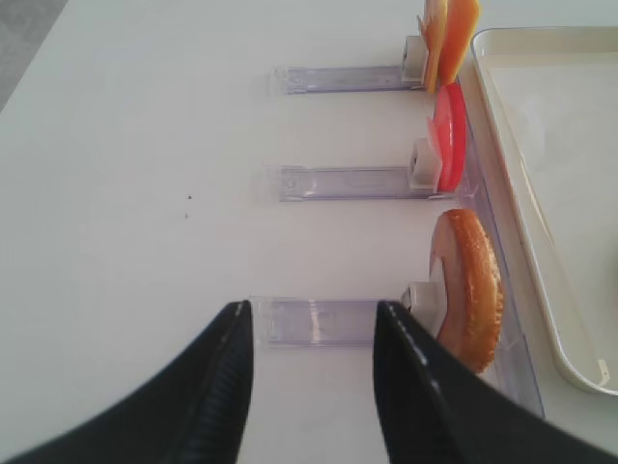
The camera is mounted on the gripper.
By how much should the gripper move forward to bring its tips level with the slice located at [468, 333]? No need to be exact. 10 centimetres.
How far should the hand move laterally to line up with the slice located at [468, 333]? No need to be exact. Right: 8 centimetres.
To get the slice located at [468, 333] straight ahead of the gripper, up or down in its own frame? Down.
